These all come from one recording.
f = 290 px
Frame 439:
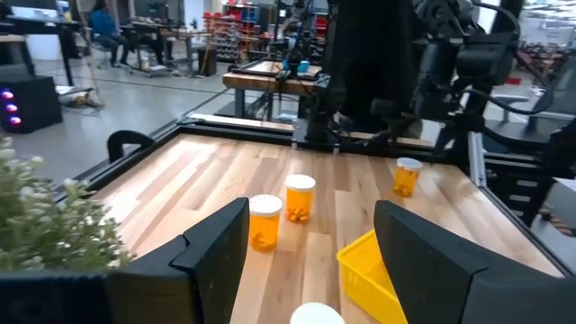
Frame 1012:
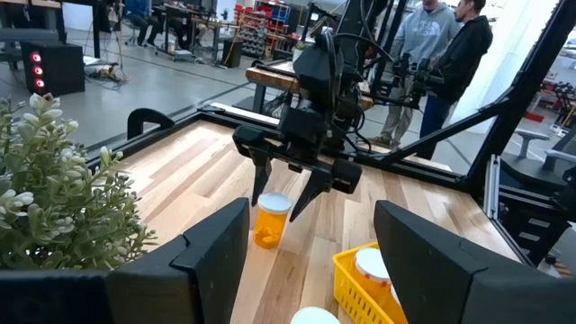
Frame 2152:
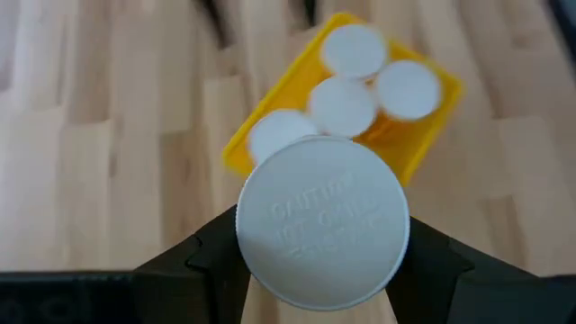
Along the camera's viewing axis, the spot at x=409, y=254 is 7.6 centimetres out.
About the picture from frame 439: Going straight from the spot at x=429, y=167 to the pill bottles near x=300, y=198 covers 42.0 centimetres.
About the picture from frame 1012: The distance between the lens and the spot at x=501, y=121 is 63.2 centimetres.
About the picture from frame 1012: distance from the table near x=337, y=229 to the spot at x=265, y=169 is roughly 16.3 centimetres
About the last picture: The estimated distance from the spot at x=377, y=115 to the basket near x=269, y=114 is 7.3 centimetres.
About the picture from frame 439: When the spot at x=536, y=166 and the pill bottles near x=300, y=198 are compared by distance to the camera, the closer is the pill bottles near x=300, y=198.
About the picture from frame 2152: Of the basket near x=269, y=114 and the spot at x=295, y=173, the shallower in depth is the spot at x=295, y=173.
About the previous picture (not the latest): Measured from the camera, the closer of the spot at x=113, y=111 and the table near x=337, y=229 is the table near x=337, y=229.
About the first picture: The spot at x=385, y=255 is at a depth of 9.7 centimetres.
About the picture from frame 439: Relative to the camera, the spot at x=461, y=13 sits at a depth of 45.4 centimetres.
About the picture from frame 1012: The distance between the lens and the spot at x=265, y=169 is 40.5 centimetres.
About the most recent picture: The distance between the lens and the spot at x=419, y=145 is 20.2 centimetres.
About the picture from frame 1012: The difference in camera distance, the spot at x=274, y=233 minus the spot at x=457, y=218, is -20.3 centimetres.
